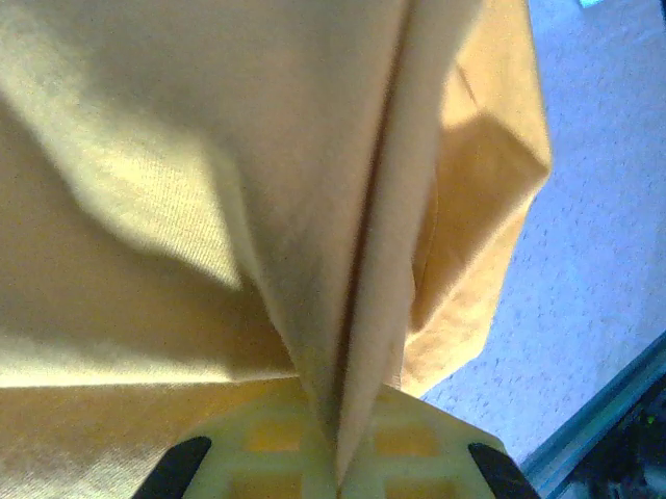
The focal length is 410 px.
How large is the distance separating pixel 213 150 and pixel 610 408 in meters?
0.416

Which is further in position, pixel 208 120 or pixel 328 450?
pixel 208 120

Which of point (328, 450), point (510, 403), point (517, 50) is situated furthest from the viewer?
point (510, 403)

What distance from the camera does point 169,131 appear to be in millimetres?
114

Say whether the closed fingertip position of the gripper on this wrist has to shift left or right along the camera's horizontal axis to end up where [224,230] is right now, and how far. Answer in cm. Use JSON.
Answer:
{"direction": "left", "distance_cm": 3.3}

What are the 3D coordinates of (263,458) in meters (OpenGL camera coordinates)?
(-0.011, -0.032, -0.061)

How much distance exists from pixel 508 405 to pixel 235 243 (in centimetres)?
25.9

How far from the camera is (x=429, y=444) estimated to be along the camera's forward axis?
2.58 inches

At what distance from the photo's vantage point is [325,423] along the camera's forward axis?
2.71 inches

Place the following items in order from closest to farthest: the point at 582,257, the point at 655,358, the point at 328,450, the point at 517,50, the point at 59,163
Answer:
1. the point at 328,450
2. the point at 59,163
3. the point at 517,50
4. the point at 582,257
5. the point at 655,358

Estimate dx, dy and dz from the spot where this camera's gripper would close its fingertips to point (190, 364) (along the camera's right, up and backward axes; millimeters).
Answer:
(-43, 0, -26)

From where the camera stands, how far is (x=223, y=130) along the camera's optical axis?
11.6 centimetres

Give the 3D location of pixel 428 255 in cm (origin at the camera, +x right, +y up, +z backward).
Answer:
(3.6, -0.2, -15.5)

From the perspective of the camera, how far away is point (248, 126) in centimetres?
11.8

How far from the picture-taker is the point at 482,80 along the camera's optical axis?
15.6cm

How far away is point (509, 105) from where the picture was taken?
15.6cm

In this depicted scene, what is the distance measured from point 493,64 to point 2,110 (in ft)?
0.525

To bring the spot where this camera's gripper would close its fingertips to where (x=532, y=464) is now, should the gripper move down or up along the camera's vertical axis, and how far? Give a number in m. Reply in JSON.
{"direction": "down", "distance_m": 0.127}

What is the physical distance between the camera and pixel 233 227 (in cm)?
11.9

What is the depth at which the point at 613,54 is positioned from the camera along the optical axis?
0.418 meters

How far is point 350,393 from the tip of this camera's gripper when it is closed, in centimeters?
1.5

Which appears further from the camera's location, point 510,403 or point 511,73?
point 510,403

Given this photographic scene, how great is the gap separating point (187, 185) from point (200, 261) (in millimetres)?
23

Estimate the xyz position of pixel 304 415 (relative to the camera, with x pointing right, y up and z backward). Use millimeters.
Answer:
(-5, -30, -72)

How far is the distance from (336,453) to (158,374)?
3.02 inches
